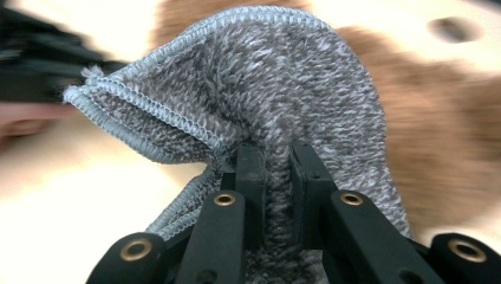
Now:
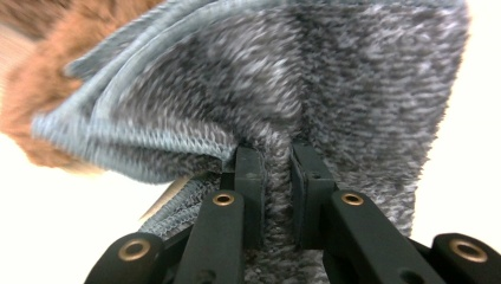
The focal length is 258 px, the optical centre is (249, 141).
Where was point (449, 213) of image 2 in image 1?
out of view
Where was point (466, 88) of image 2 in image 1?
out of view
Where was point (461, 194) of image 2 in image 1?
out of view
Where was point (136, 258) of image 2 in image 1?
on the gripper
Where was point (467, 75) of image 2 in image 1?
out of view
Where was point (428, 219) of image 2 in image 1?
out of view
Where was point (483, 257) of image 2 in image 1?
on the gripper
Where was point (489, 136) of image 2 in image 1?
out of view
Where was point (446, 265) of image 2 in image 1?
on the gripper
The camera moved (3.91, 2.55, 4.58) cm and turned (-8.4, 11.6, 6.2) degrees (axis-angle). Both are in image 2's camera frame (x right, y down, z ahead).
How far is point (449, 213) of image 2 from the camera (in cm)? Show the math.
Same point in image 1: out of view, so can't triangulate
Depth: about 19.3 cm
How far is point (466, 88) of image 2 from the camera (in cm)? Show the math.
Same point in image 1: out of view, so can't triangulate
Depth: about 24.2 cm
